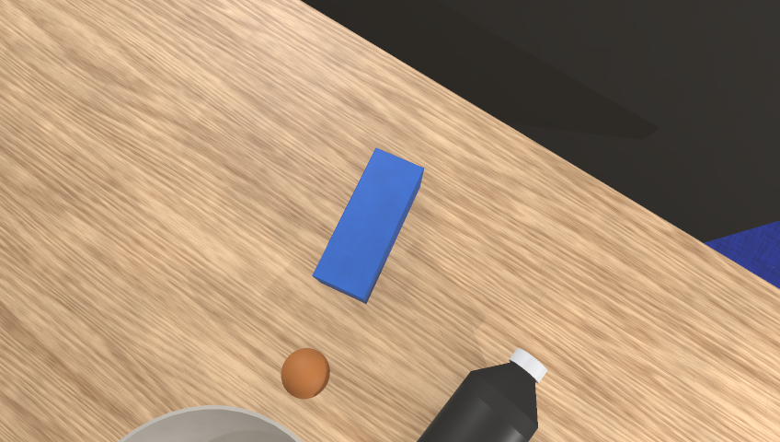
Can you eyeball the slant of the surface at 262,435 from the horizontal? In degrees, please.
~53 degrees
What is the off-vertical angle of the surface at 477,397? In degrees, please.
~48 degrees
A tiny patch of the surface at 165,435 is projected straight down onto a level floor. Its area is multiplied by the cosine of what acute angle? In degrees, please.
~55 degrees
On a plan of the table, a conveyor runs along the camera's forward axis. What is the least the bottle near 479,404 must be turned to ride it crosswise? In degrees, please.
~49 degrees
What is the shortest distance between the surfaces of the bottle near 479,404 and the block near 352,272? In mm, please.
~109 millimetres
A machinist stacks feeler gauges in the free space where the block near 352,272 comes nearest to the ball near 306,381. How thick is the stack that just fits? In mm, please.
~57 millimetres
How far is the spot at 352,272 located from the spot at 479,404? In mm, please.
~148 millimetres
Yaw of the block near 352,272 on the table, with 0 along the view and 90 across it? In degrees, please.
~23 degrees
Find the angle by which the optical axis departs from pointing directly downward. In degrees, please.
~15 degrees
